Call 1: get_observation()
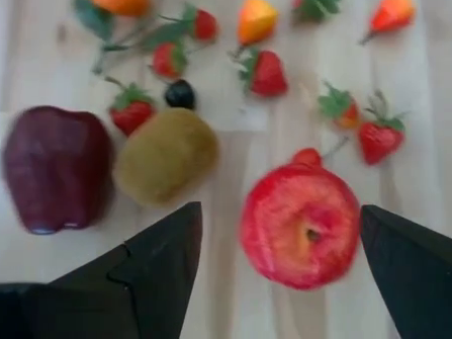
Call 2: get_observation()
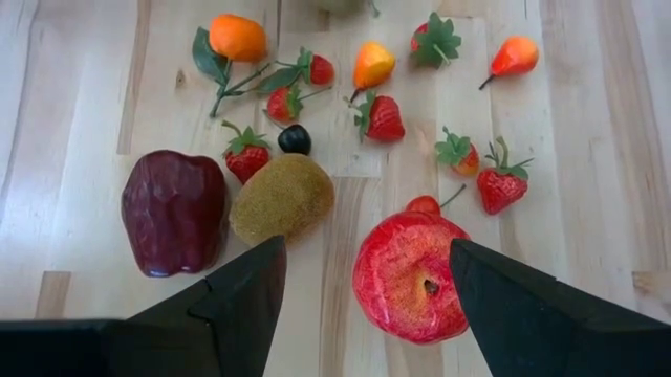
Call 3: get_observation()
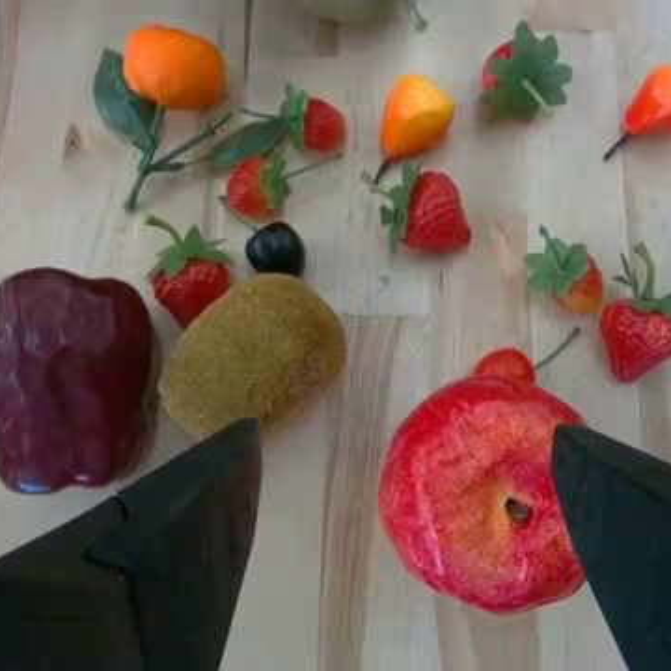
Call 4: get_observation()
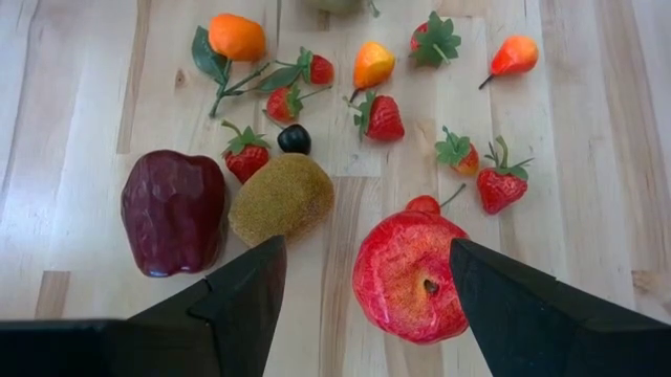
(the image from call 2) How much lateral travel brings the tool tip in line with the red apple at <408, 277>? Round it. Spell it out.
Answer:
Three centimetres to the right
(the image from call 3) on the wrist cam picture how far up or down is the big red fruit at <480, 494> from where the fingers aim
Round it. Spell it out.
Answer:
Five centimetres down
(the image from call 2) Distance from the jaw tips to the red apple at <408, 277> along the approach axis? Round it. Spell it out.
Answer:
Six centimetres
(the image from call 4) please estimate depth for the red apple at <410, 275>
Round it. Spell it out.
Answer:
Eighteen centimetres
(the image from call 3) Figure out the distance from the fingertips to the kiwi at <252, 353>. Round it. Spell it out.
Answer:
Eleven centimetres
